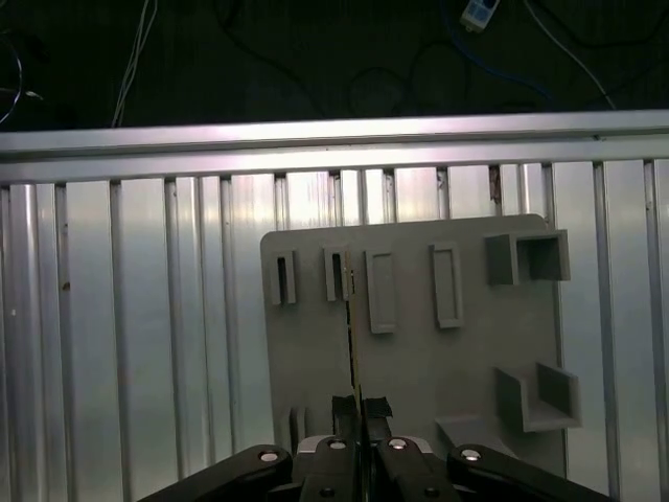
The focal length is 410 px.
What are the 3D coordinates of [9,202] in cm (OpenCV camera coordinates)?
(-23.7, -3.9, 29.9)

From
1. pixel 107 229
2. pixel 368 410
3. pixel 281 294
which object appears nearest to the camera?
pixel 368 410

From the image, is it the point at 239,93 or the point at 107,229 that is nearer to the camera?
the point at 107,229

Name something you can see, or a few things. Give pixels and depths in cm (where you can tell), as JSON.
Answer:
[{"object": "ram", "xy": [352, 336]}, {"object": "fixture plate", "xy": [429, 357], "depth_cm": 29.5}]

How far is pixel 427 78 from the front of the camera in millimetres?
1158

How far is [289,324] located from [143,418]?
127mm

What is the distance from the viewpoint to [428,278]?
295mm

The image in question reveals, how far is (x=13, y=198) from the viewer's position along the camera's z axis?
0.973 ft

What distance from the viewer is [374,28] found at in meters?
1.154

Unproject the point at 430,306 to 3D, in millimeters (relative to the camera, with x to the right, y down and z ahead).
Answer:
(68, 36, 295)

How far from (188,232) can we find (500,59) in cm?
117.5

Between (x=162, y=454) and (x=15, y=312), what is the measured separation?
0.148m

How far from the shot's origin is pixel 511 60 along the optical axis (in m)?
1.168

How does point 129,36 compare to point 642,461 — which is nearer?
point 642,461

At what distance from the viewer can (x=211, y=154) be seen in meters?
0.302

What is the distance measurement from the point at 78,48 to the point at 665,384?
144.2cm

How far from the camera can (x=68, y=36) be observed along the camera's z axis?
1142 mm

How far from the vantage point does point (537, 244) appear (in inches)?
11.26
